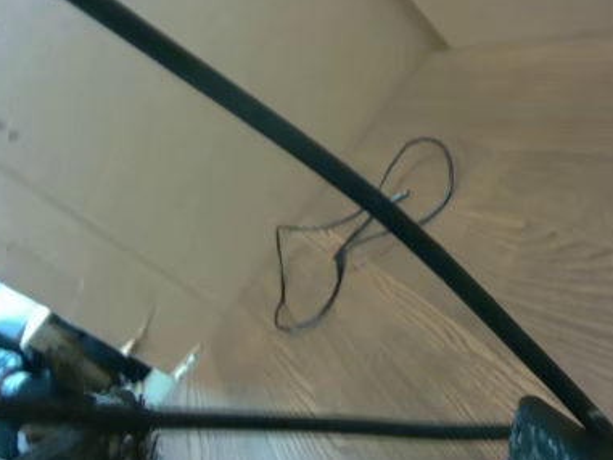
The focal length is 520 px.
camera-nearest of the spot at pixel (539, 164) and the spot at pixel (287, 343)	The spot at pixel (539, 164).
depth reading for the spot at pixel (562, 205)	48.1 cm.
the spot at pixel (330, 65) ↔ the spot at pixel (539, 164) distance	47.5 cm.
